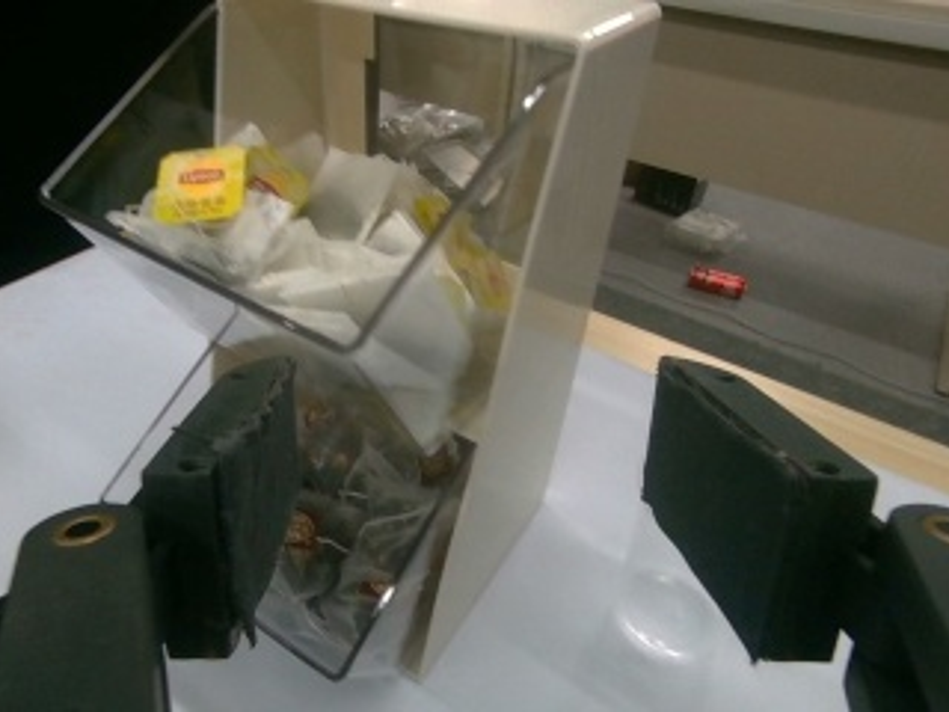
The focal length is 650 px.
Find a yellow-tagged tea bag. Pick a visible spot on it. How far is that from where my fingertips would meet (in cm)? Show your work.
Where the fingertips would meet: at (465, 393), depth ~ 11.2 cm
Yellow-tagged tea bag: at (200, 197), depth ~ 19.9 cm
Forward = object depth - fingertip depth = 19.9 - 11.2 = 8.7 cm
Right of the fingertips ~ -7.5 cm
Down from the fingertips ~ -5.6 cm
Straight-line distance = sqrt(forward**2 + right**2 + down**2) = sqrt(8.7**2 + (-7.5)**2 + (-5.6)**2) = 12.8 cm
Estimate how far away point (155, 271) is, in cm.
18.1
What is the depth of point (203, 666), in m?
0.28
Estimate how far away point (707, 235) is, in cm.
184.8
